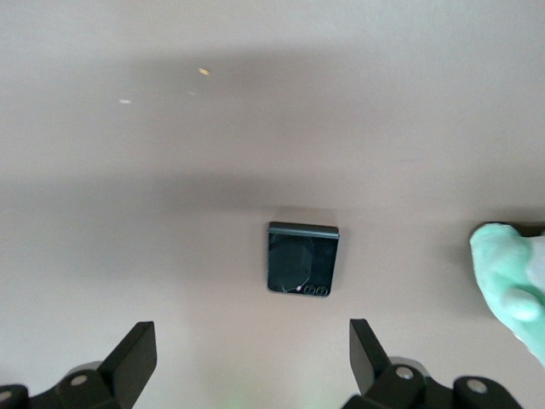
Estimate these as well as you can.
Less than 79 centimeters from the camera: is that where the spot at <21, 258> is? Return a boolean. true
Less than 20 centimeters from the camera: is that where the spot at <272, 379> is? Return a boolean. false
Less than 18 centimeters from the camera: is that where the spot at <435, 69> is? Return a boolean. false
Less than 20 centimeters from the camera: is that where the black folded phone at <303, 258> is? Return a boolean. false
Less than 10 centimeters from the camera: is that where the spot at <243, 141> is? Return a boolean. false
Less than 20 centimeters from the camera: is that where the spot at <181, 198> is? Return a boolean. false
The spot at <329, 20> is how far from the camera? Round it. 25 centimeters
